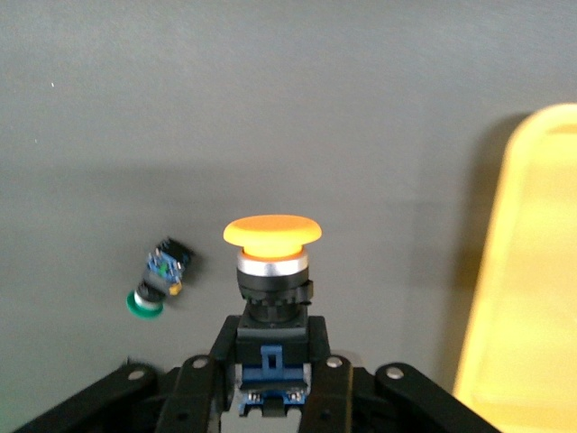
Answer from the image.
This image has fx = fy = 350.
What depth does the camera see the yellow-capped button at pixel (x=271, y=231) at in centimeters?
13.5cm
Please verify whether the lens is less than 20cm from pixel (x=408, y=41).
nope
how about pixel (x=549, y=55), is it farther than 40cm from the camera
nope
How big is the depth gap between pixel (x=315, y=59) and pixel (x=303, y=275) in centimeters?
15.0cm
